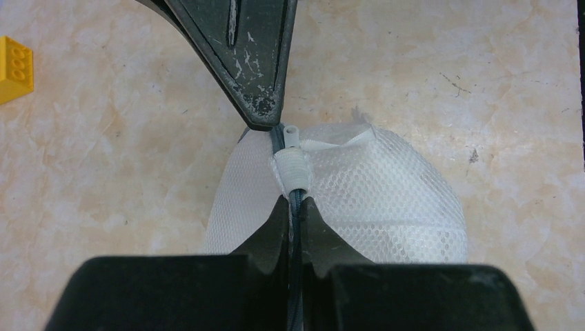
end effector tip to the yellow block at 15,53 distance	44.5 cm
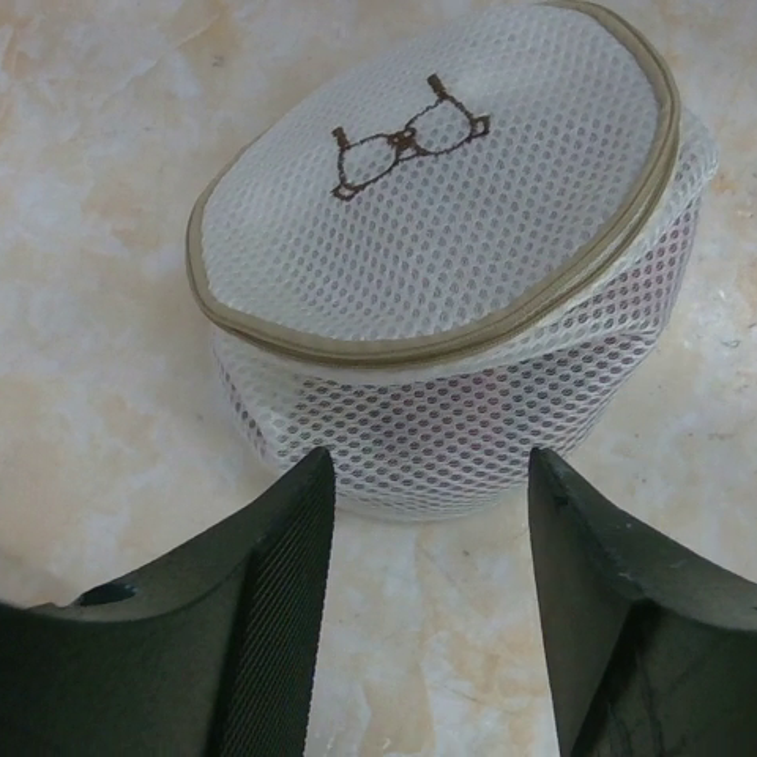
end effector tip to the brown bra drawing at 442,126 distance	12.3 cm
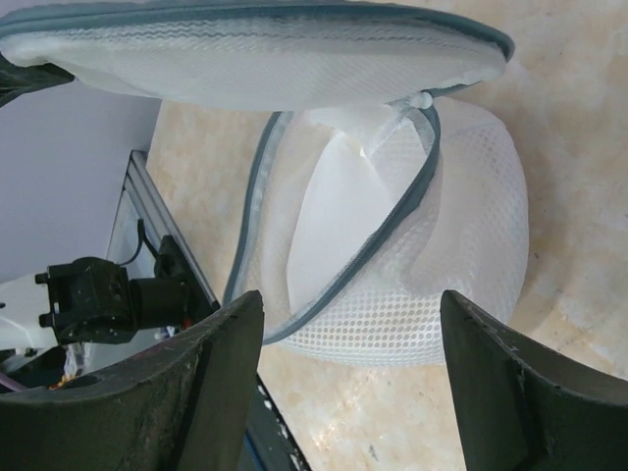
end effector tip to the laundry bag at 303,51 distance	8.0 cm
